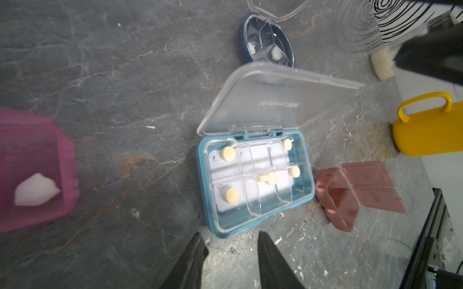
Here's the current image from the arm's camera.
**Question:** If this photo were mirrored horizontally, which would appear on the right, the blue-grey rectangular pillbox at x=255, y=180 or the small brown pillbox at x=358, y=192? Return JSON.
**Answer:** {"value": "the blue-grey rectangular pillbox"}

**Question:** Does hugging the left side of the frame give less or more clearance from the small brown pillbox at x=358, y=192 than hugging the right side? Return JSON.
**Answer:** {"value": "more"}

